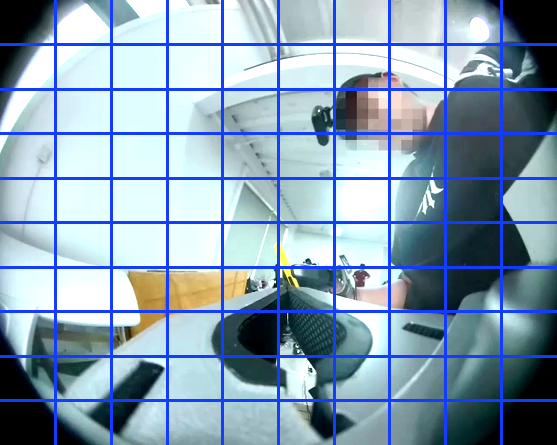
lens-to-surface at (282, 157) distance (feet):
6.7
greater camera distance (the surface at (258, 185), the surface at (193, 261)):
surface at (258, 185)
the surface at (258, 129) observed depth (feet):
5.1
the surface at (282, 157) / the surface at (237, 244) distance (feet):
6.1
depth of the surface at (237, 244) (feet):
8.4
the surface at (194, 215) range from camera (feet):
4.4
